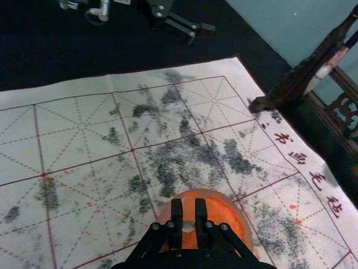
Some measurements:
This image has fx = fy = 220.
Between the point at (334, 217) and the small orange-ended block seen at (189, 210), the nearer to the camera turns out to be the small orange-ended block seen at (189, 210).
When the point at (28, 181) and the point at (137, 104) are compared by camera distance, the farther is the point at (137, 104).
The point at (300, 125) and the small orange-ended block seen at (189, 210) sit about 0.286 m from each other.
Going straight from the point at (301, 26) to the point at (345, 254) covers 0.384 m.
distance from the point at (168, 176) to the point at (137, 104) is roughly 0.119 m
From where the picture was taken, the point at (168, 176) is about 0.262 m away.
